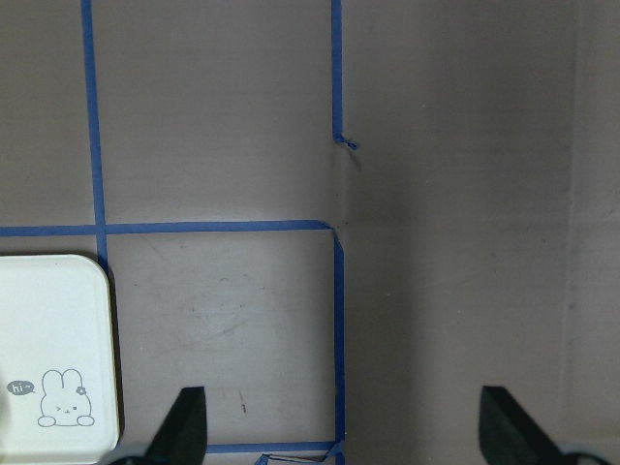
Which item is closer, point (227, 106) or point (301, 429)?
point (227, 106)

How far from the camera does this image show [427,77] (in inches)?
17.36

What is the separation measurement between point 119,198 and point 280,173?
16.2cm

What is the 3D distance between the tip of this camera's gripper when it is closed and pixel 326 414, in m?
0.345

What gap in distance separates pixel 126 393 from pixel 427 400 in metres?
0.319

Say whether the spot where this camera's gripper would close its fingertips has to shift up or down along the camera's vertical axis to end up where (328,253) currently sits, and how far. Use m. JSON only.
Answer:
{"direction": "up", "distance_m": 0.038}

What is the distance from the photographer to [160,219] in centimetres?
45.2

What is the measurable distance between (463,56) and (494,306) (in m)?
0.255

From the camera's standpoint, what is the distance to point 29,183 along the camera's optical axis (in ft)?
1.459

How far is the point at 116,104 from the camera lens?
438 millimetres

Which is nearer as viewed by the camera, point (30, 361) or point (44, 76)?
point (44, 76)

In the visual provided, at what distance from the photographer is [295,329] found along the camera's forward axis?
467mm

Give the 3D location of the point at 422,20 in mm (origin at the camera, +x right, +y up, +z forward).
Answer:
(107, 207, 435)

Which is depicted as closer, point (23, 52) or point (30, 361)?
point (23, 52)

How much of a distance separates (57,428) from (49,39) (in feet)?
1.299

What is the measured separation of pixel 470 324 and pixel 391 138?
21.0 cm

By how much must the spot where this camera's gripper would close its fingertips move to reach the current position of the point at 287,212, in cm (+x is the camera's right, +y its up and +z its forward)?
(-3.8, 7.9, 29.3)

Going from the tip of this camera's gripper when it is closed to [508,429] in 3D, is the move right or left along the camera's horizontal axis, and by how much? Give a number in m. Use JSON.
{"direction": "right", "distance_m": 0.043}

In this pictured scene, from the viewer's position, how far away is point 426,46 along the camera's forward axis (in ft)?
1.436

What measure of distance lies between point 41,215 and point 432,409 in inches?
17.75

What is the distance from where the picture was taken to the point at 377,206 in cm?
45.4

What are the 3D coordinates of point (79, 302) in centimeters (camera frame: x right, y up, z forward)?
(-23.7, -7.0, 45.7)

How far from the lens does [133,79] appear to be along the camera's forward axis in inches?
17.15

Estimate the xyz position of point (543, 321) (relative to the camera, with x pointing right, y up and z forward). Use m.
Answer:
(0.243, -0.091, 0.472)

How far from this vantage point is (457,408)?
481 mm
